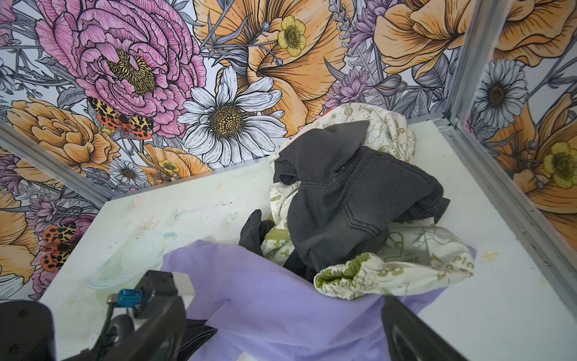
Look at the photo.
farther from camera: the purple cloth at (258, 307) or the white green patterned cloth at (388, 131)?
the white green patterned cloth
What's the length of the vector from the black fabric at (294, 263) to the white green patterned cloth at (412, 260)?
16.7 centimetres
